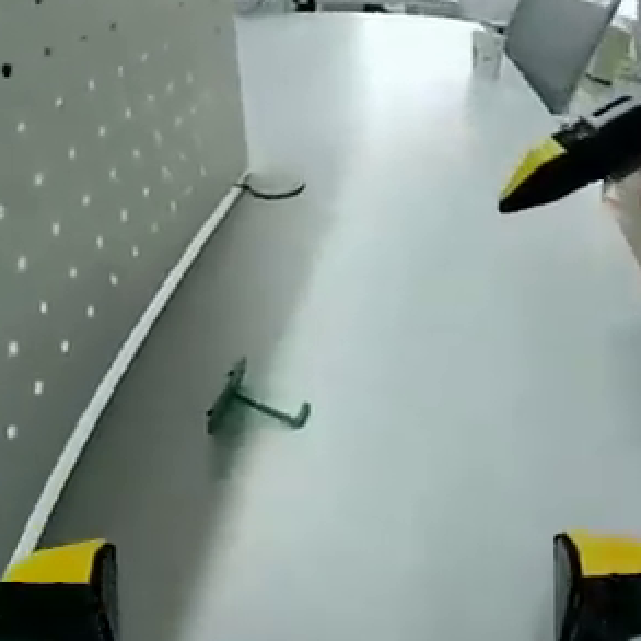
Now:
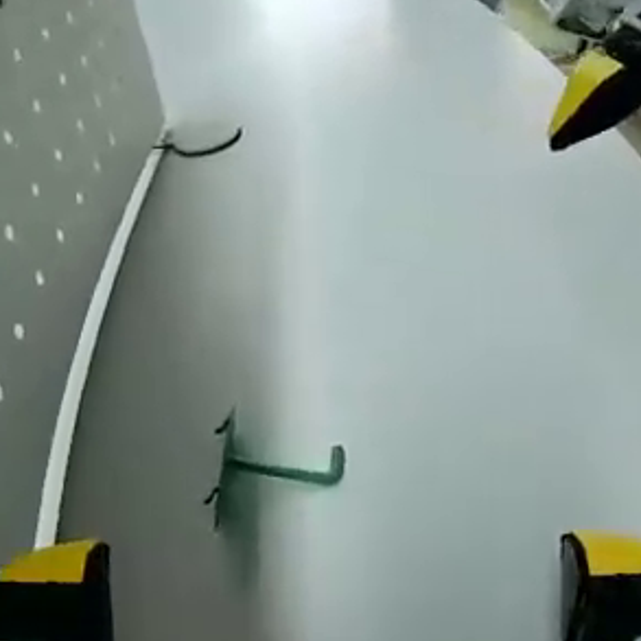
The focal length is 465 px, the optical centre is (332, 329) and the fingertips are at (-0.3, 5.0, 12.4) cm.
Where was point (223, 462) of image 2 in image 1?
[228, 392]
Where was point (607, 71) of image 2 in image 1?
[550, 154]
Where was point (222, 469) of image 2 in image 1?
[225, 396]
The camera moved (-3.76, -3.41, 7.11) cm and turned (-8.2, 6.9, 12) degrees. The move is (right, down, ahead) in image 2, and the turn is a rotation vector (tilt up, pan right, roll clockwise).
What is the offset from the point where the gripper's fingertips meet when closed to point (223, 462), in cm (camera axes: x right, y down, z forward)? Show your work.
In image 1: (228, 392)
Lens distortion: small
Corrected for the turn = (228, 392) rotated by (8.2, -6.9, -12) degrees = (178, 353)
Parallax in y = 353 - 462 = -109 px
Pixels from centre = 353 - 329 = 24 px
Depth = (focal length * move down - pixels from centre * move ahead) / parallax = (465 * (-3.41) - 24 * 7.11) / (-109) = (-1585.65 - 170.64) / (-109) = -1756.29 / (-109) = 16.1 cm
Right of the camera ~ -4.0 cm
Down from the camera ~ 4.8 cm
From the fingertips = (right, down, depth) - fingertips = (-4.0, 4.8, 16.1) - (-0.3, 5.0, 12.4) = (-3.7, -0.2, 3.7) cm
Between the fingers? no
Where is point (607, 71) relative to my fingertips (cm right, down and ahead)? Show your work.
In image 1: (550, 154)
Lens distortion: too large to triangulate
Estimated depth ~ 14.1 cm
Right of the camera ~ 11.1 cm
Down from the camera ~ -10.4 cm
From the fingertips = (right, down, depth) - fingertips = (11.1, -10.4, 14.1) - (-0.3, 5.0, 12.4) = (11.4, -15.4, 1.7) cm
Between the fingers? no
